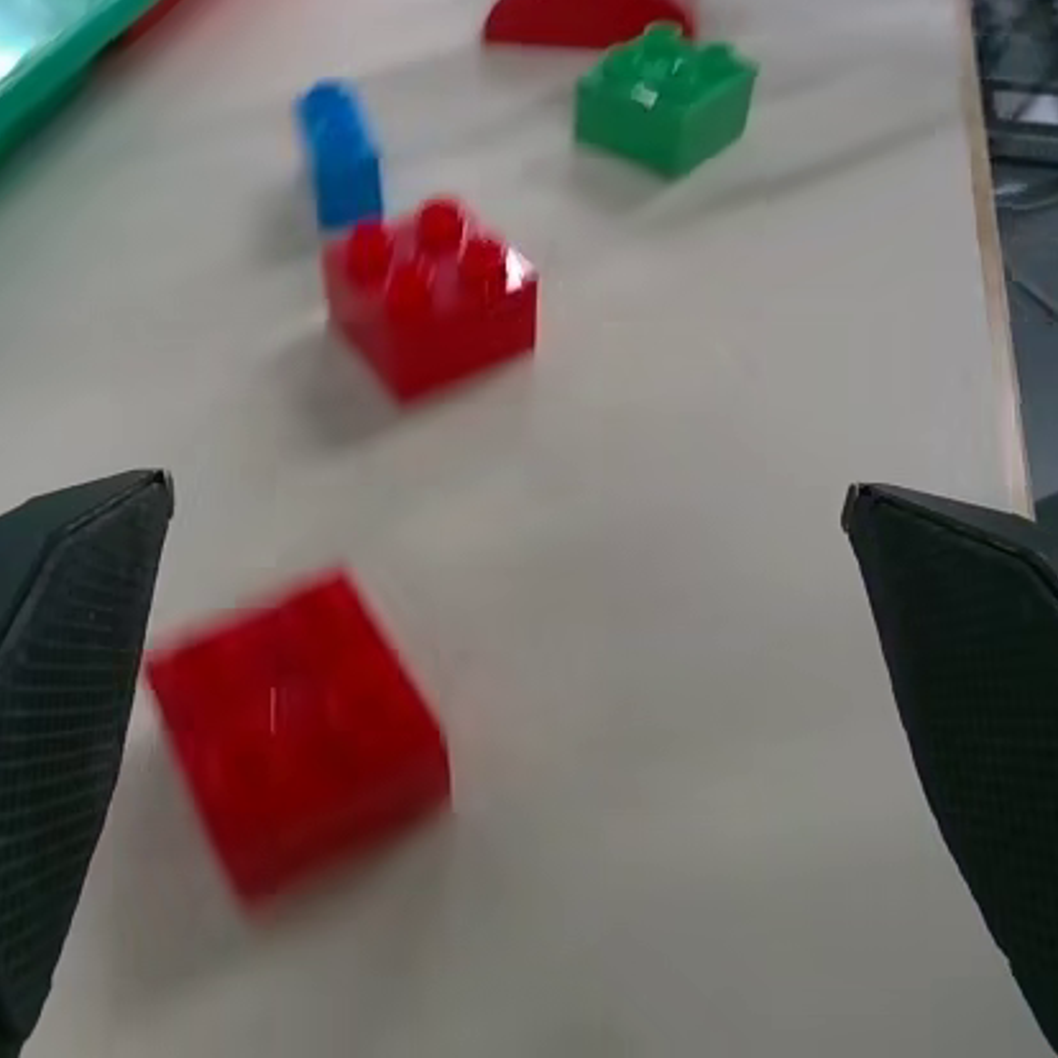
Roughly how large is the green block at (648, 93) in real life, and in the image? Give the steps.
Physical size ~ 4.2 cm
Endpoints: (588, 73), (745, 126)
Apparent size = sqrt((745 - 588)**2 + (126 - 73)**2) = 166 px
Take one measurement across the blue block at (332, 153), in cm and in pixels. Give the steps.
Physical size ~ 1.5 cm
Endpoints: (308, 159), (374, 145)
Apparent size = sqrt((374 - 308)**2 + (159 - 145)**2) = 67 px
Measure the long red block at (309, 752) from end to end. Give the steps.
Physical size ~ 3.5 cm
Endpoints: (242, 613), (357, 850)
Apparent size = sqrt((357 - 242)**2 + (850 - 613)**2) = 263 px
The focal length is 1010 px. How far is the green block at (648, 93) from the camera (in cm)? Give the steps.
Distance = focal length * physical size / apparent size = 1010 * 4.2 / 166 = 25.6 cm
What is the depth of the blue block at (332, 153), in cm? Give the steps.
Distance = focal length * physical size / apparent size = 1010 * 1.5 / 67 = 22.6 cm
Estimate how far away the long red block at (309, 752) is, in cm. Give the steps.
Distance = focal length * physical size / apparent size = 1010 * 3.5 / 263 = 13.4 cm
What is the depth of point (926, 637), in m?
0.088
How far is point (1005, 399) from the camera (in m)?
0.187
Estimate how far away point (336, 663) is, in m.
0.135
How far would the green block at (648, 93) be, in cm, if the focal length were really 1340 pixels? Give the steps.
Distance = focal length * physical size / apparent size = 1340 * 4.2 / 166 = 33.9 cm
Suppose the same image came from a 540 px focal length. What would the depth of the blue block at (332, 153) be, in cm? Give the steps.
Distance = focal length * physical size / apparent size = 540 * 1.5 / 67 = 12.1 cm
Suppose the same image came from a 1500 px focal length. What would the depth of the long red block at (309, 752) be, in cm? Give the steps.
Distance = focal length * physical size / apparent size = 1500 * 3.5 / 263 = 20.0 cm
